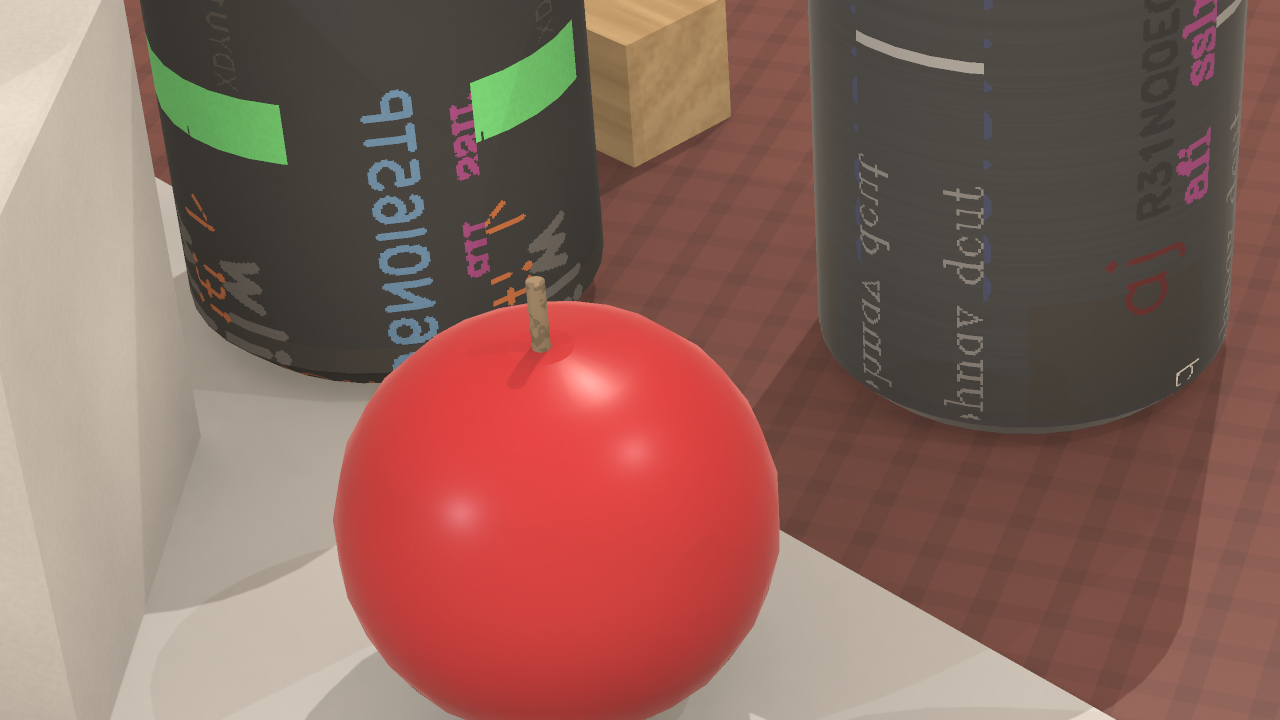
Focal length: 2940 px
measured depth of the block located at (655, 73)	0.527 m.
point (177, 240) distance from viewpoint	0.519 m.
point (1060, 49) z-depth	0.415 m.
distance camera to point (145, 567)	0.431 m.
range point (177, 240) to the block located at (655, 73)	0.090 m.
